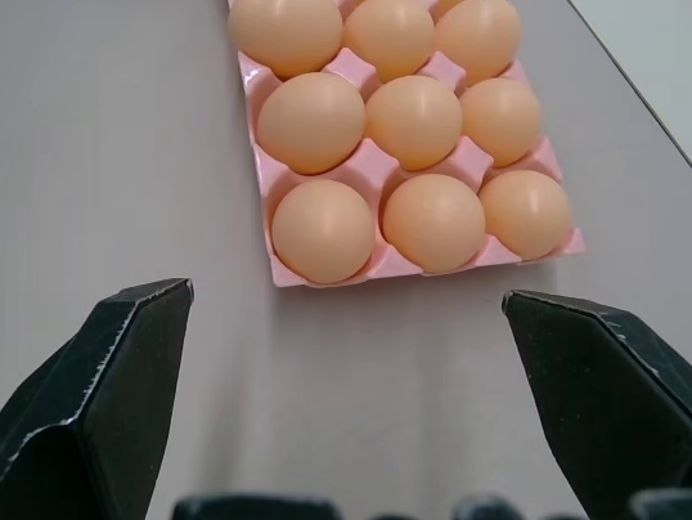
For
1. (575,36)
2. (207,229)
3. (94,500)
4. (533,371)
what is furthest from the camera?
(575,36)

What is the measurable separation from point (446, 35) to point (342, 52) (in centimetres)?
5.4

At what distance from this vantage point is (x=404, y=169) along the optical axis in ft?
0.70

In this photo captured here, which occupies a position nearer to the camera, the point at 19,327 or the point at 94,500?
the point at 94,500

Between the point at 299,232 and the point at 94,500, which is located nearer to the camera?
the point at 94,500

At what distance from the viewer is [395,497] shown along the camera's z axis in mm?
186

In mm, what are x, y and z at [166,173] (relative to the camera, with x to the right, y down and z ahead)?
(-78, -38, 217)

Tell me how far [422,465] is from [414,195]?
0.10 metres

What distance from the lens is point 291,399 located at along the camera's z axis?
0.629 ft

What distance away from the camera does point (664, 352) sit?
2.77 inches

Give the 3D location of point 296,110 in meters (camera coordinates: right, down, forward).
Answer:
(-0.019, -0.058, 0.196)

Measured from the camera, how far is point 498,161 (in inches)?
9.00

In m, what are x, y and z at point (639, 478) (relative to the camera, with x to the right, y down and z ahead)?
(0.039, 0.029, 0.069)

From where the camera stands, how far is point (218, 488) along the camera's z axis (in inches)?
6.79

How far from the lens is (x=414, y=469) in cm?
19.2

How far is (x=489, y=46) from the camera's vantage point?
24.2cm

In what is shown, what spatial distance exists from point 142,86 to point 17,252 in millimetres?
95

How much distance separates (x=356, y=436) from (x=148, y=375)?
0.13 m

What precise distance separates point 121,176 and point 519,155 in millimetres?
173

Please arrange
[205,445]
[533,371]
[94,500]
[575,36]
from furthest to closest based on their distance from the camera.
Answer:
1. [575,36]
2. [205,445]
3. [533,371]
4. [94,500]

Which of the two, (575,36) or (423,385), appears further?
(575,36)

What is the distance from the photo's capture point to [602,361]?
0.07 meters

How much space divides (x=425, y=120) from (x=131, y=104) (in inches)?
5.18
